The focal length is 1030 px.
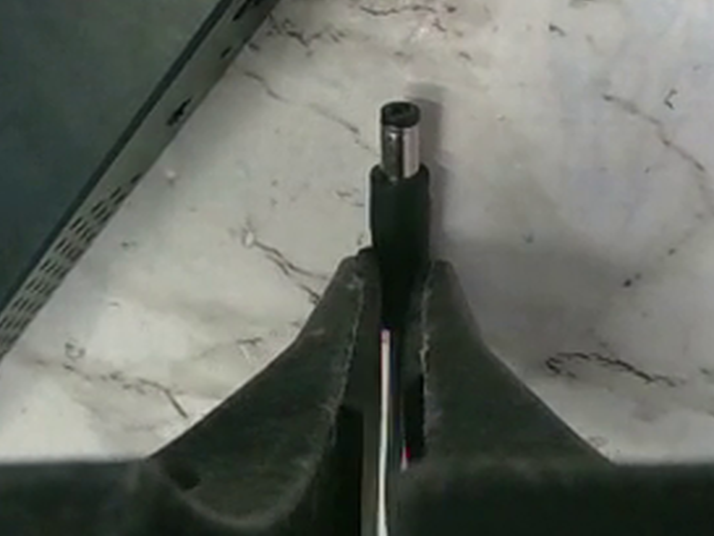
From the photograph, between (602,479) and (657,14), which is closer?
(602,479)

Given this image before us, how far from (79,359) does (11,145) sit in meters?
0.061

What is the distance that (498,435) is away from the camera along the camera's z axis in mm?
85

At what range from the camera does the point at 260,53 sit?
14.5 centimetres

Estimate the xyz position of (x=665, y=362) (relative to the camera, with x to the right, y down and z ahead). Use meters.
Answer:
(0.044, 0.013, 0.146)

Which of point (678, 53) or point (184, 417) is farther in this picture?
point (184, 417)

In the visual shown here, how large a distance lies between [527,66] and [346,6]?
0.085 ft

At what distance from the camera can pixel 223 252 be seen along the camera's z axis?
0.540ft

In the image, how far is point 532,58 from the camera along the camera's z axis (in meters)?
0.131

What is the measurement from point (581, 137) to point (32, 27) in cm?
7.1

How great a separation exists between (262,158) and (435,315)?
0.047 metres

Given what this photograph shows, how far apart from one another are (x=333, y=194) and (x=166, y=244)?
0.105 feet

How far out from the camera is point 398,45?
0.448 feet

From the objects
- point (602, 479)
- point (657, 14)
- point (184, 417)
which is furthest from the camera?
point (184, 417)

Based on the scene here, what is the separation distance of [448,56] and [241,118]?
3.4 cm

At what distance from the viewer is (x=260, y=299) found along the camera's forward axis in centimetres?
16.7

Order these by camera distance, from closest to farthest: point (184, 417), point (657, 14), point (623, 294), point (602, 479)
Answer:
point (602, 479), point (657, 14), point (623, 294), point (184, 417)

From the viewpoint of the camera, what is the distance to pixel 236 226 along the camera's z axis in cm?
16.1

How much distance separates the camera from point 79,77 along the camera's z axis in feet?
0.415

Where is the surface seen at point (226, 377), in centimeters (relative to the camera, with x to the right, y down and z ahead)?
(-2.2, 1.8, 17.8)

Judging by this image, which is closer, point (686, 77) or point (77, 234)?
point (686, 77)

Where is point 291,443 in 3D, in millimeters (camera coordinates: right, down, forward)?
(-5, 14, 85)

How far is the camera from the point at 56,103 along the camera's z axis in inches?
5.11
